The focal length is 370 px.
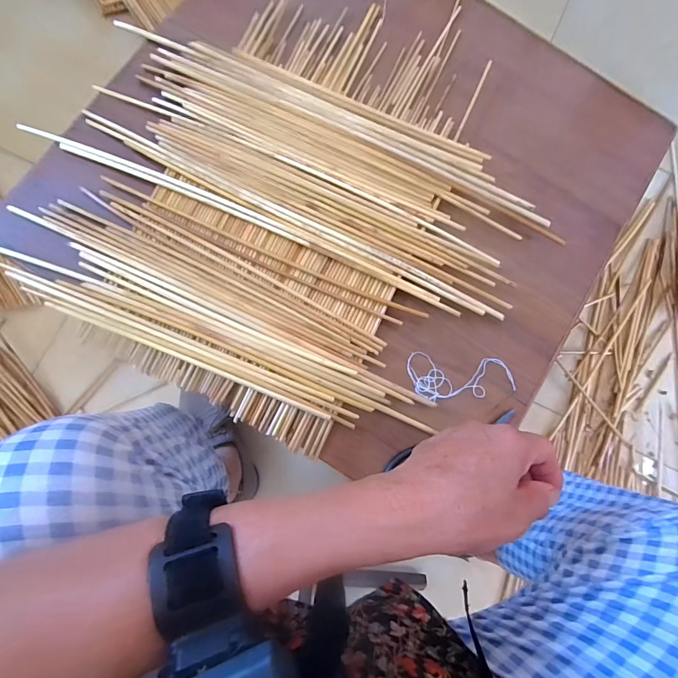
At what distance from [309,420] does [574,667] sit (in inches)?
12.60

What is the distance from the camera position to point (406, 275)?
45.3 centimetres

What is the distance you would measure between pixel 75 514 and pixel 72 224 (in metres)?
0.379

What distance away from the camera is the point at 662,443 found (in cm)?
70.2

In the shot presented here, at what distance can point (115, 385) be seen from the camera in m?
0.664

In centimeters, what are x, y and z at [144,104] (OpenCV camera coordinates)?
(-24.2, -29.3, 48.0)

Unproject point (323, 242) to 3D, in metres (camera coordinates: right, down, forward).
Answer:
(-0.017, -0.118, 0.457)

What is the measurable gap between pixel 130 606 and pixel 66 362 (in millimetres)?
652

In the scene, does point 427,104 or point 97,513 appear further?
point 427,104

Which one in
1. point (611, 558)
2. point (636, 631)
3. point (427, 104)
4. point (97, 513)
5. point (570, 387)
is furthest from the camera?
point (570, 387)

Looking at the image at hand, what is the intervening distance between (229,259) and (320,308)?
126 millimetres

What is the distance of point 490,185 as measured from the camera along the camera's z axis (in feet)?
1.559

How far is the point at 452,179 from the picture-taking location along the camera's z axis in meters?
0.473

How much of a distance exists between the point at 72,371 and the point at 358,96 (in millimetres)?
652

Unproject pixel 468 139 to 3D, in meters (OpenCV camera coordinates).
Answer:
(0.175, -0.267, 0.496)

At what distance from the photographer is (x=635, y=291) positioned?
74.7 centimetres

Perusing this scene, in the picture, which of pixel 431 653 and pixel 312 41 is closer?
pixel 431 653

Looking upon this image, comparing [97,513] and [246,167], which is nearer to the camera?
[97,513]

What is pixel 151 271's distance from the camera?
0.447 metres

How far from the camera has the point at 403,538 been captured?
0.571 feet

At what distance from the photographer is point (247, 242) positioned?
0.460m

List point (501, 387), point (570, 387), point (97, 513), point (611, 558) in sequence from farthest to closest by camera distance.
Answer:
point (570, 387)
point (501, 387)
point (611, 558)
point (97, 513)

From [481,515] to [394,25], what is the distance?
24.56 inches
